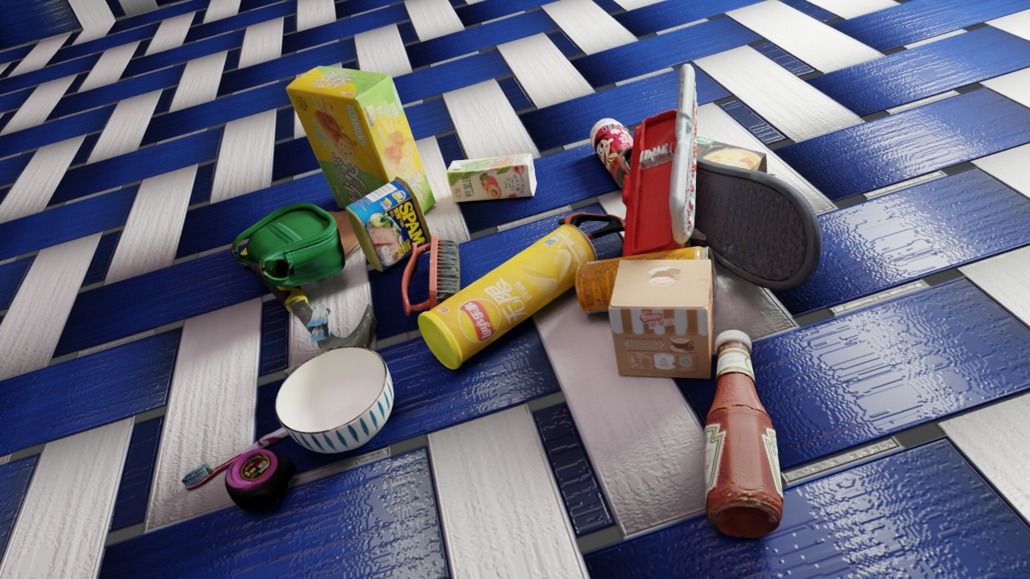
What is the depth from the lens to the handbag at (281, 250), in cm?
95.2
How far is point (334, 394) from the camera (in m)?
0.72
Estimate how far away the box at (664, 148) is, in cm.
83.6
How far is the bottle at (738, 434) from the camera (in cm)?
64.9
